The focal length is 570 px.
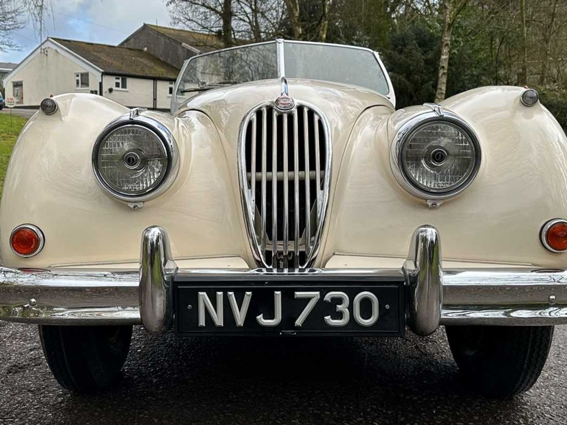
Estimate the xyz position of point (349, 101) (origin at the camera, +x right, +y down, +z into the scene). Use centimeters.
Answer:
(30, -51, 260)

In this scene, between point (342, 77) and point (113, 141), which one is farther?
point (342, 77)

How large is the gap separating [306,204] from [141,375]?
1.16 metres

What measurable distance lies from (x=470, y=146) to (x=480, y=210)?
23cm

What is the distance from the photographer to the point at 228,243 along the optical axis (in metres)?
2.13

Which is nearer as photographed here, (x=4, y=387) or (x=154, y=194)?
(x=154, y=194)

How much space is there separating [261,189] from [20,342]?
1806 millimetres

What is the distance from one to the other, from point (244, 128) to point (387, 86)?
69.9 inches

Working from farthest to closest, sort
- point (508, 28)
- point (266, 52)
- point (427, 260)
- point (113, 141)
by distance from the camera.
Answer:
1. point (508, 28)
2. point (266, 52)
3. point (113, 141)
4. point (427, 260)

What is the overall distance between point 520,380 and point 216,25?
16.9 metres

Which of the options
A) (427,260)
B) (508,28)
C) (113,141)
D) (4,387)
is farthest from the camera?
(508,28)

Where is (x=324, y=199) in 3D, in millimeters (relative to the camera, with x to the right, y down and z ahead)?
(152, -49, 2127)

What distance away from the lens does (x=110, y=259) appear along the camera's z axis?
2.04 metres

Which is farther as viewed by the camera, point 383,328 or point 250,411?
point 250,411

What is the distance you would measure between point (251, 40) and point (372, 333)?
1652cm

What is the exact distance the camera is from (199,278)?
5.83ft

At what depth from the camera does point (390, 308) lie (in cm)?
178

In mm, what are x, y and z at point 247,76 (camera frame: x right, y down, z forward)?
(-231, -865, 3597)

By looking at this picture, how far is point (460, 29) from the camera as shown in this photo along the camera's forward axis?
17.7 meters

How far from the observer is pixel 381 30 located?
18.1 metres

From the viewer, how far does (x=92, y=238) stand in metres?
2.04

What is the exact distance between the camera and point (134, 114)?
207cm

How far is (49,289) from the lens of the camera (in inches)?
72.0
